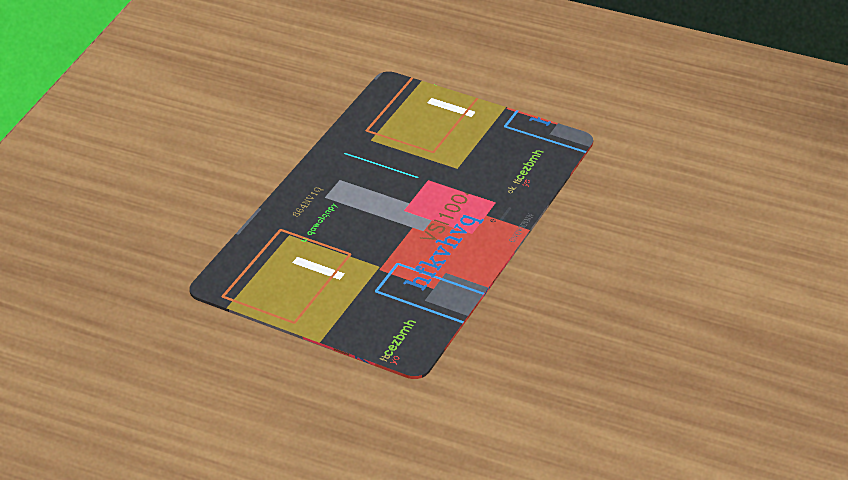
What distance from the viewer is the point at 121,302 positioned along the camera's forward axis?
0.397 m

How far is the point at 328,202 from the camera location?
419 millimetres

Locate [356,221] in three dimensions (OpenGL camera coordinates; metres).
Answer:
(-0.014, 0.004, -0.415)

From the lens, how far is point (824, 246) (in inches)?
16.20

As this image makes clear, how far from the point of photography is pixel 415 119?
441 millimetres

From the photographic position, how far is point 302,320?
39.2 centimetres

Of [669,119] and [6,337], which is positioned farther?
[669,119]

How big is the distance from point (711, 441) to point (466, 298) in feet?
0.194

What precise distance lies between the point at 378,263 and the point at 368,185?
2.5 centimetres

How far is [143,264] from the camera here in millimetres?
405

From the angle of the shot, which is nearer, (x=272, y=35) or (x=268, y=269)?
(x=268, y=269)

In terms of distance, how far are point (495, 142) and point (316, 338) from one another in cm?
7.3

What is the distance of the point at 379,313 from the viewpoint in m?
0.394

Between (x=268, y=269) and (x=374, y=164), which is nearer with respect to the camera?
(x=268, y=269)

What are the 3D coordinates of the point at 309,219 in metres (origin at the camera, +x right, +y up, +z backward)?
(-0.024, 0.004, -0.415)

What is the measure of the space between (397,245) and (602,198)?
0.047 meters

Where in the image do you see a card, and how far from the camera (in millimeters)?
(394, 223), 414 millimeters

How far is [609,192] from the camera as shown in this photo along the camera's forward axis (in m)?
0.424
